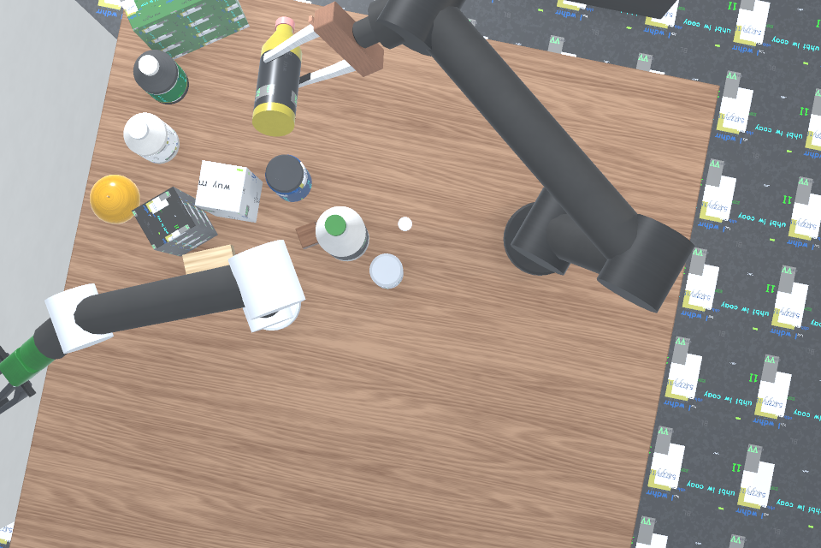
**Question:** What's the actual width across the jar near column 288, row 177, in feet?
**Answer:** ~0.2 ft.

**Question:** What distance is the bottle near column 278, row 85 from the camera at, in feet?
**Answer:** ~5.4 ft.

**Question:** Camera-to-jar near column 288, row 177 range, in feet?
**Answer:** ~5.7 ft.

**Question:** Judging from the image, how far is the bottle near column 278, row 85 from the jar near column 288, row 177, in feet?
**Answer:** ~0.6 ft.

